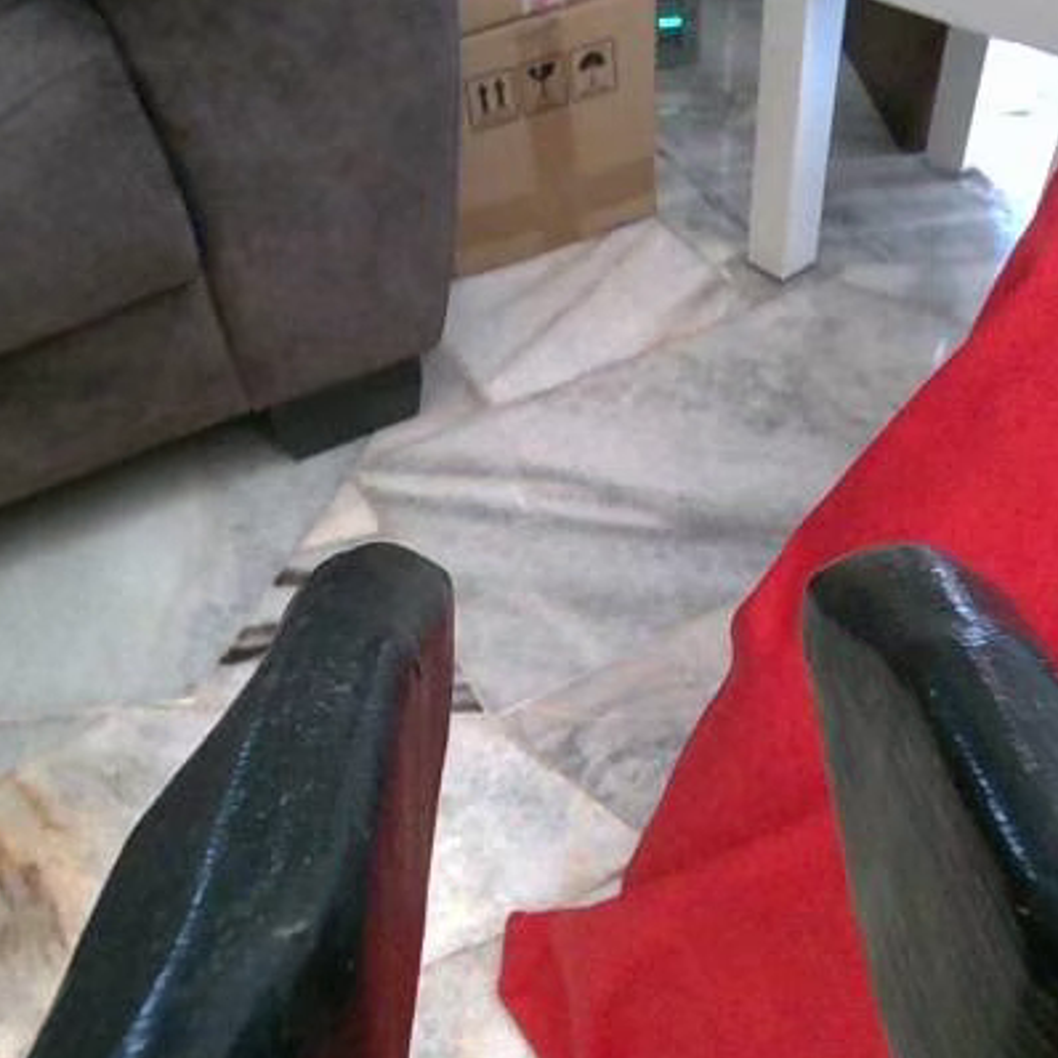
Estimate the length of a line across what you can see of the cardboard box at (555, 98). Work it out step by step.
True size: about 21.5 cm
Edge pixels: (555, 14), (555, 245)
Apparent size = 245 - 14 = 231 px
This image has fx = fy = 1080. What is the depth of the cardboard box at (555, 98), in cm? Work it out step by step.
Distance = focal length * true size / apparent size = 1080 * 21.5 / 231 = 100.5 cm
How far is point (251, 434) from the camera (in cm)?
94.2
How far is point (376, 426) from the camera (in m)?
0.927
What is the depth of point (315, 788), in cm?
6.3
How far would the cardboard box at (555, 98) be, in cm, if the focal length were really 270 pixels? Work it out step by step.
Distance = focal length * true size / apparent size = 270 * 21.5 / 231 = 25.1 cm
